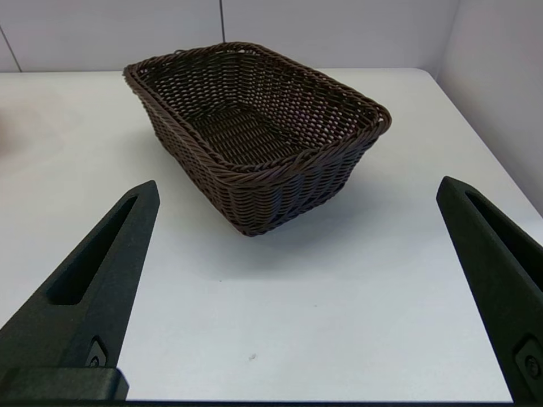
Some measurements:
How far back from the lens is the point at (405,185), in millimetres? about 433 millimetres
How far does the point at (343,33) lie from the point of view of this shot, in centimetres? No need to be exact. about 68 centimetres
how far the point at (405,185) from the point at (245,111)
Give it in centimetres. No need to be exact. about 26 centimetres
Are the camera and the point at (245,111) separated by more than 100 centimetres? no
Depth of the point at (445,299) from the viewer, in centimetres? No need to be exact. about 31 centimetres
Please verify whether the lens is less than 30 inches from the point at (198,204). yes
